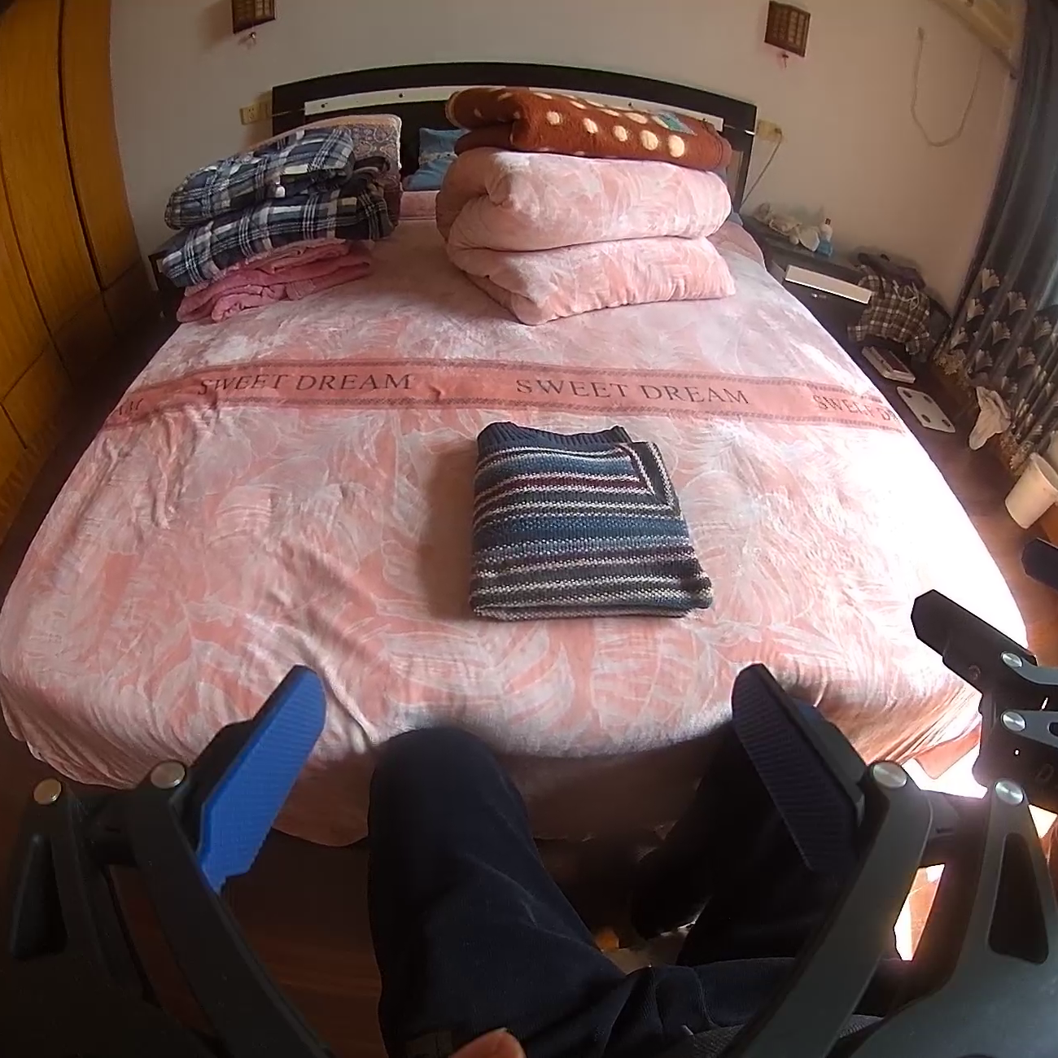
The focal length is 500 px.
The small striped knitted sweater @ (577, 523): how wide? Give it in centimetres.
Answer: Probably around 26.3 centimetres.
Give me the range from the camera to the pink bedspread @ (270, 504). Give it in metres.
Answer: Estimated at 0.619 metres.
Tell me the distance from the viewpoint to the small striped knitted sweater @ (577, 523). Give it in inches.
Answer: Depth: 23.2 inches.
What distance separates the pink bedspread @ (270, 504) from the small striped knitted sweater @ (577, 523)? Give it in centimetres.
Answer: Somewhere around 41.2 centimetres.
